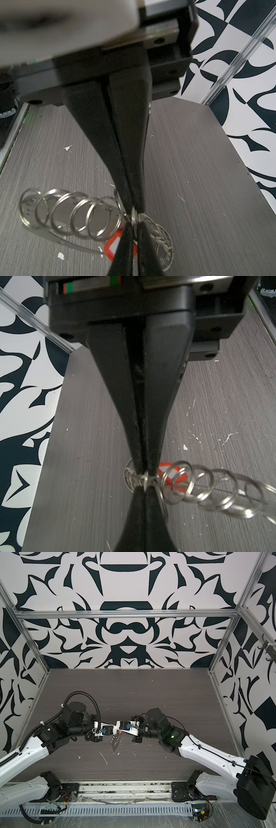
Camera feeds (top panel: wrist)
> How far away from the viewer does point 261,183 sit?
Roughly 54.8 cm from the viewpoint.
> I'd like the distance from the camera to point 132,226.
Somewhere near 8.6 cm.
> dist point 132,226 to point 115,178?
Estimated: 2.7 cm.
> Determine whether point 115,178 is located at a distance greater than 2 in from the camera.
yep
